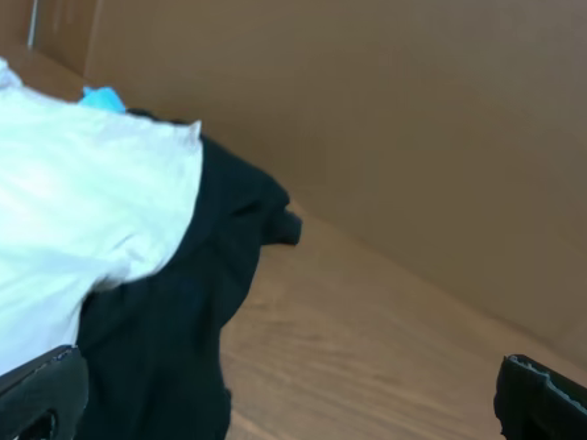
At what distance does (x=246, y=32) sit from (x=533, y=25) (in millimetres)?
333

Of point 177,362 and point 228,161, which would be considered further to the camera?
point 228,161

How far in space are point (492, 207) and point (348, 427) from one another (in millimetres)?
368

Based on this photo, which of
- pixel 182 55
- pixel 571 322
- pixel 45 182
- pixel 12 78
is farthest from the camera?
pixel 571 322

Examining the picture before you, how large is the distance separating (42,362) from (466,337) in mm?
548

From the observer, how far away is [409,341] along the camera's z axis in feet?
1.555

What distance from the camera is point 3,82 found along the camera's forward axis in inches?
18.51

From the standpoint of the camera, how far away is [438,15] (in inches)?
18.95

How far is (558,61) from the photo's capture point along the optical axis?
0.476 meters

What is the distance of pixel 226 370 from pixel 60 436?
24.6 centimetres

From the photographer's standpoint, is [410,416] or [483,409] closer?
[410,416]

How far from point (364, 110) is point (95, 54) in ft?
1.274

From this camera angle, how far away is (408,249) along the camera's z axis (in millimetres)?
621

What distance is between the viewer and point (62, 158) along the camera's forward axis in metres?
0.377

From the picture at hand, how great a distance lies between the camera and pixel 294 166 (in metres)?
0.604

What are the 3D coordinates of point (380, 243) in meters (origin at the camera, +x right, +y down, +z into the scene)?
(0.127, 0.034, 0.626)

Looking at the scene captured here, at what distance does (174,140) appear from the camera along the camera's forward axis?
495mm

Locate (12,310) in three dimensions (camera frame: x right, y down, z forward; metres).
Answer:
(-0.137, 0.044, 0.209)

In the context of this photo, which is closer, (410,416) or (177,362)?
(177,362)

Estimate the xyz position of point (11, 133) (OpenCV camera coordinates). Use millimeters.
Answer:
(-253, -78, 383)

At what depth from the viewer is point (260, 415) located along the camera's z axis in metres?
0.304

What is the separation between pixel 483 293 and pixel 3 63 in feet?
2.245

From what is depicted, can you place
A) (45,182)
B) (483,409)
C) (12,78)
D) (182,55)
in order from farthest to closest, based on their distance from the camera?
(182,55)
(12,78)
(483,409)
(45,182)
